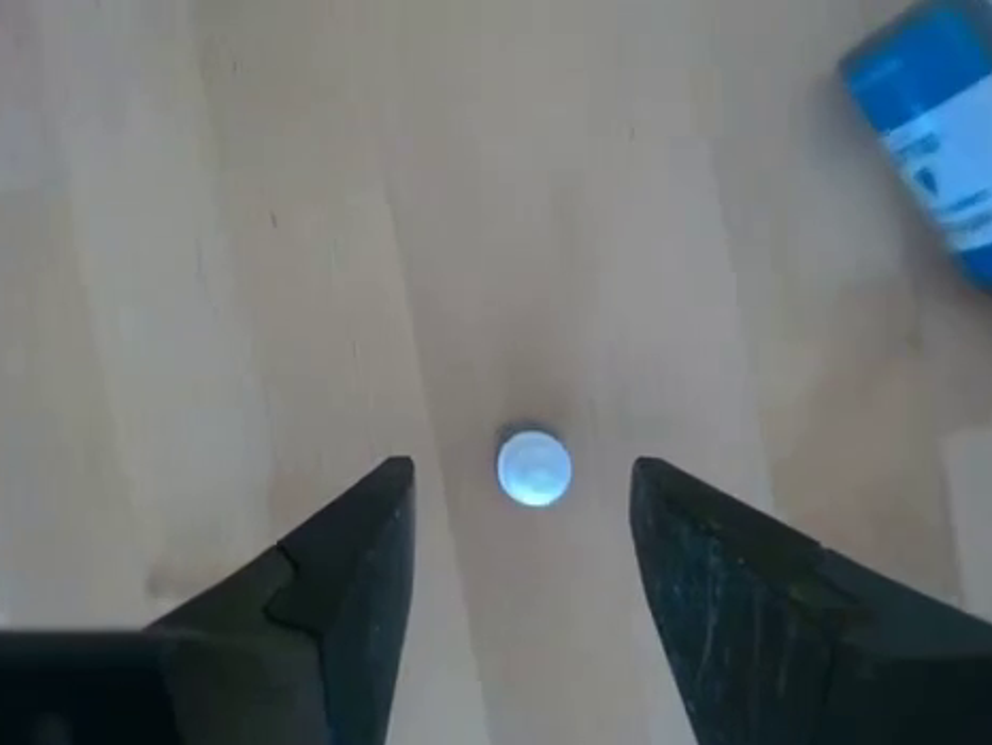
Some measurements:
Measured against the claw, the blue-labelled bottle lies right.
The left/right displacement of the white cap relative to the tool tip is 10 millimetres to the right.
Seen from the hand camera, aiming at the blue-labelled bottle calls for a shift up.
